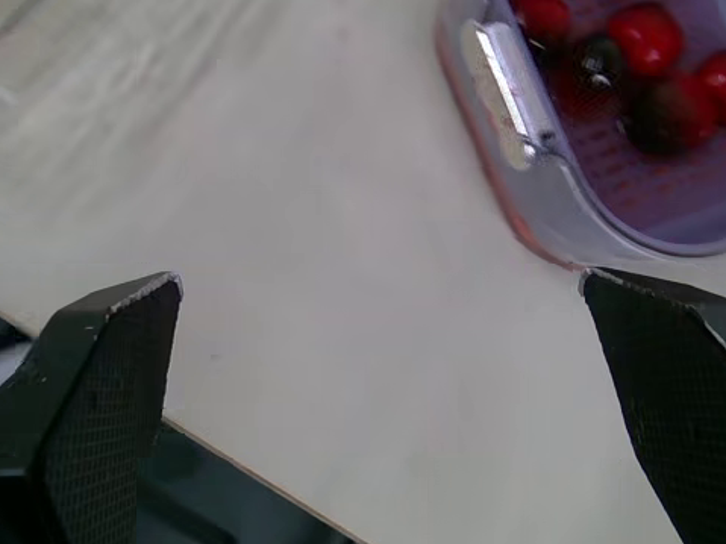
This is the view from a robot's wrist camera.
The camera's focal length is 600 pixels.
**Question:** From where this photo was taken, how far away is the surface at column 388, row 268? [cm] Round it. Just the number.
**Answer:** 24

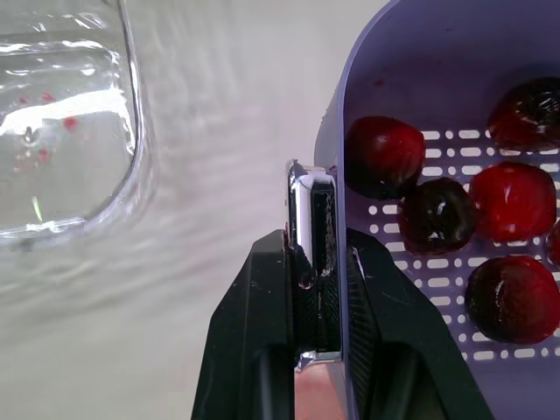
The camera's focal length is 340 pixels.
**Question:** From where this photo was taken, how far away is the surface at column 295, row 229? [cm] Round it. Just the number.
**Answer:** 7

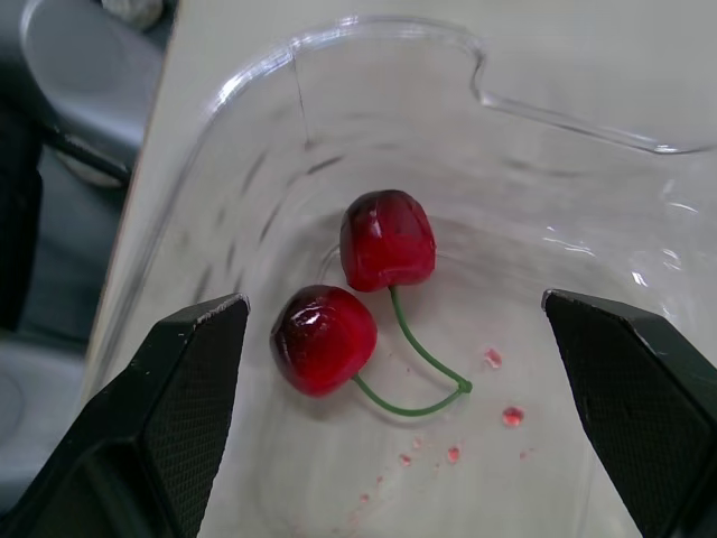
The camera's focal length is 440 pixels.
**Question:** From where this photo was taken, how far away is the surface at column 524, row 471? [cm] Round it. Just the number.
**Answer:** 14

